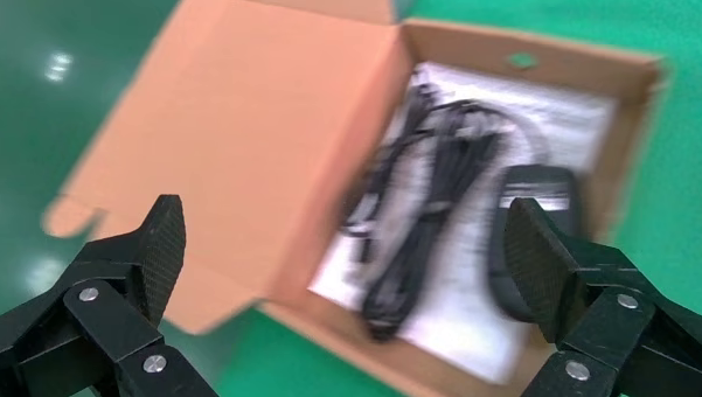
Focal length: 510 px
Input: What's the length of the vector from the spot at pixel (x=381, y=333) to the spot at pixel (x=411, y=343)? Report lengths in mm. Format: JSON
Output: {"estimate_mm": 21}
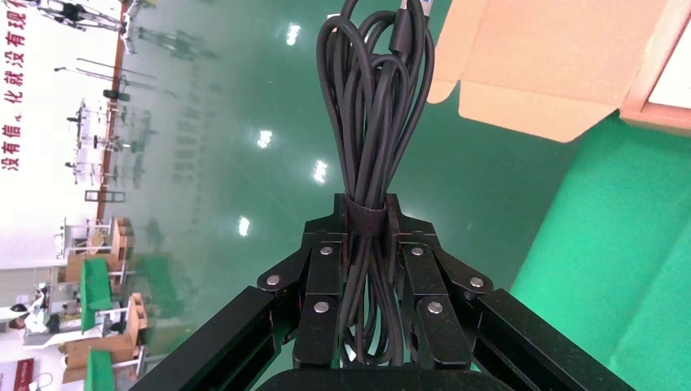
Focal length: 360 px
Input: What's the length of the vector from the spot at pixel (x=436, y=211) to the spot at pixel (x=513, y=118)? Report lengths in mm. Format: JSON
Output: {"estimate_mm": 168}
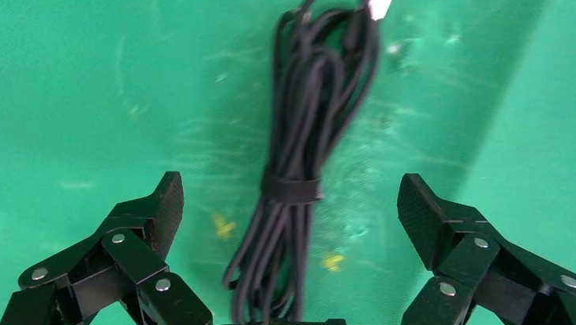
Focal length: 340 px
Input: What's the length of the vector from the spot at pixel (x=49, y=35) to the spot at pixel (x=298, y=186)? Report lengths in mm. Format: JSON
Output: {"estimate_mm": 146}
